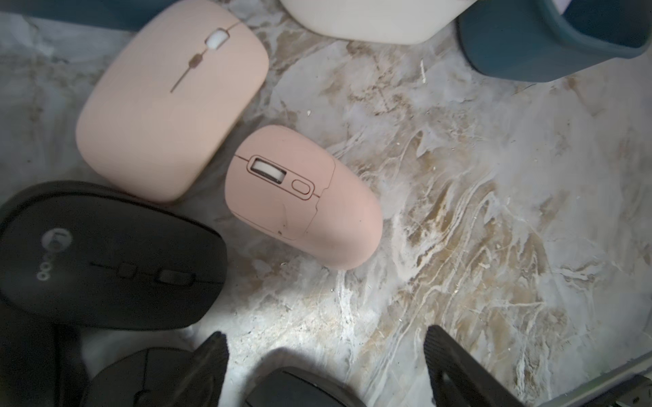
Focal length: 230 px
[request] Sideways and up-down adjustment to point the claw at the dark teal oblong plastic bin seen at 521,43?
1) 14.0 centimeters left; 11.5 centimeters down
2) 14.0 centimeters right; 11.5 centimeters up
3) 14.0 centimeters left; 11.5 centimeters up
4) 14.0 centimeters right; 11.5 centimeters down
[reply] 2) 14.0 centimeters right; 11.5 centimeters up
[request] what's the forward distance to the dark teal oblong plastic bin seen at 521,43 from the fingertips along the gripper's pointing direction
1) 6.9 centimeters
2) 13.1 centimeters
3) 24.8 centimeters
[reply] 2) 13.1 centimeters
